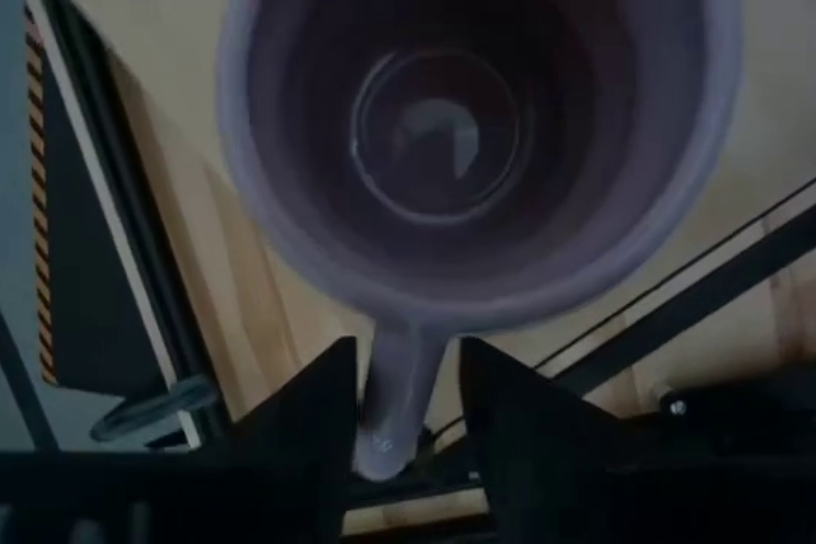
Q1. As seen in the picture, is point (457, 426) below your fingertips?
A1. yes

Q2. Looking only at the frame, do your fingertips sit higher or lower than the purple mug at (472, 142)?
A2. lower

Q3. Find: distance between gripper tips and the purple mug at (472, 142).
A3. ~6.3 centimetres

